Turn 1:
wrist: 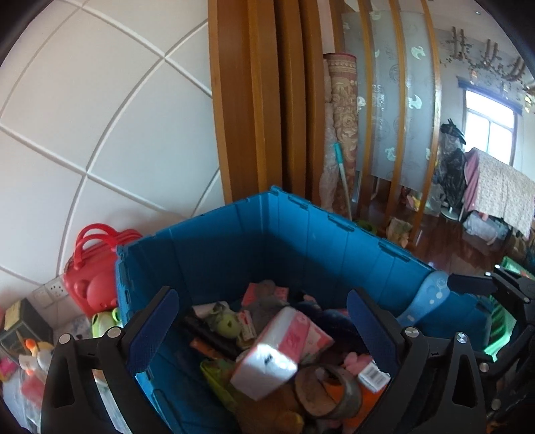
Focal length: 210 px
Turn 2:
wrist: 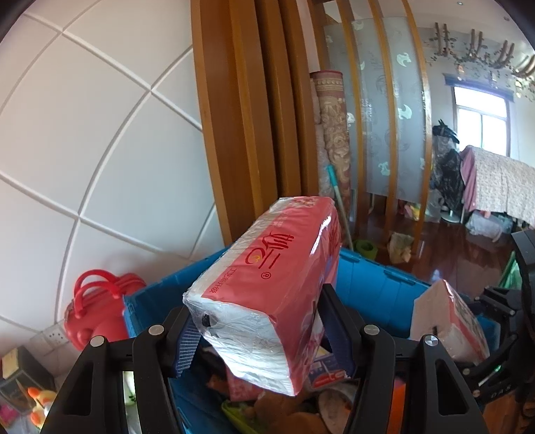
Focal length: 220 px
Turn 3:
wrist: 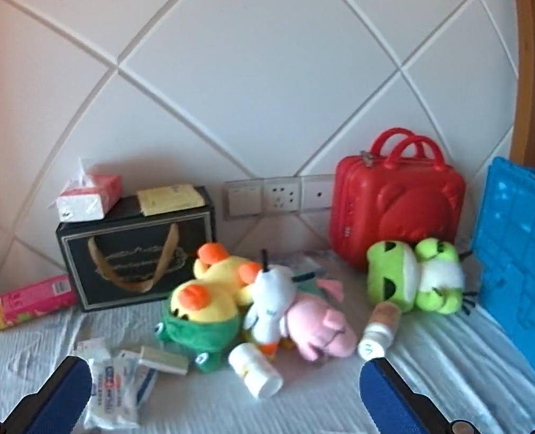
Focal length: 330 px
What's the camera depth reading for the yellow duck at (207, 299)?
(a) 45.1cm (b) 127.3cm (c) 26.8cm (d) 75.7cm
(a)
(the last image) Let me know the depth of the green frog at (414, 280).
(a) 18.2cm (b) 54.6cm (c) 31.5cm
(b)
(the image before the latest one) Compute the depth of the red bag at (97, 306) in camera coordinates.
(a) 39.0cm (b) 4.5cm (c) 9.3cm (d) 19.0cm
(a)
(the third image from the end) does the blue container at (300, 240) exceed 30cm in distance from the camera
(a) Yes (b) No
(a)
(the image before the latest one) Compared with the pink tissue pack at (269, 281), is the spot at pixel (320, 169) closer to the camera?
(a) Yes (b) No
(b)
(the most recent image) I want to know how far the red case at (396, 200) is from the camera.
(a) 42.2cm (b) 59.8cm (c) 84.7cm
(b)
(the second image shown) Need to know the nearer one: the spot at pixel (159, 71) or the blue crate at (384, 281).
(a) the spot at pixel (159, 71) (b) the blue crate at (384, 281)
(b)
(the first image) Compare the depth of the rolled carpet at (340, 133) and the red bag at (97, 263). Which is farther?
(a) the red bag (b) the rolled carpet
(b)
